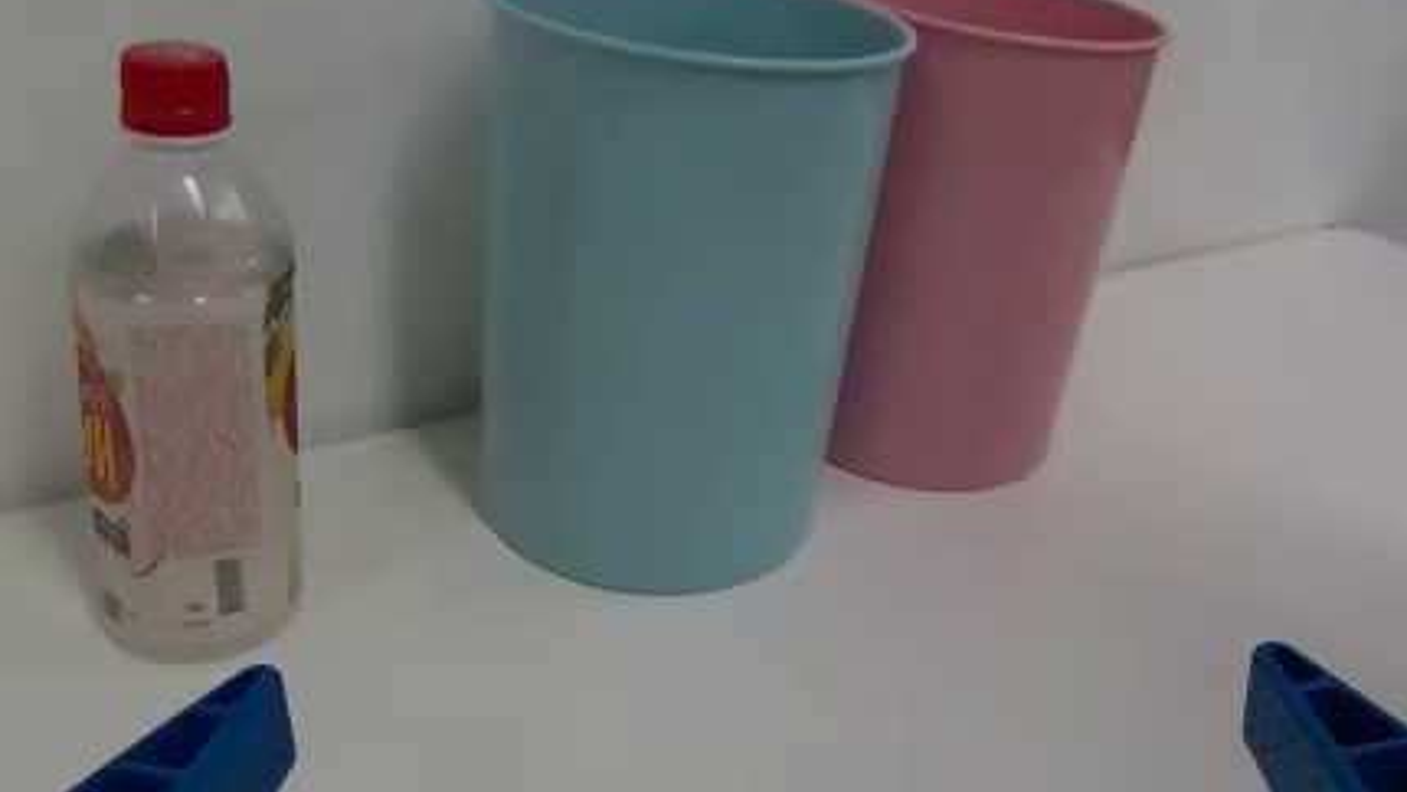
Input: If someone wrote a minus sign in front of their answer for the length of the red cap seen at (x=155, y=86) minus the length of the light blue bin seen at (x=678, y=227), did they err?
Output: no
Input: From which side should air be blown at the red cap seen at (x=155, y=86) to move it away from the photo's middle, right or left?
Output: right
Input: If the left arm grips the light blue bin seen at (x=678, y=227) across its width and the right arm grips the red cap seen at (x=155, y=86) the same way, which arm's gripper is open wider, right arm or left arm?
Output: left arm
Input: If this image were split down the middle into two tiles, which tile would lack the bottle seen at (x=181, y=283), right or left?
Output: right
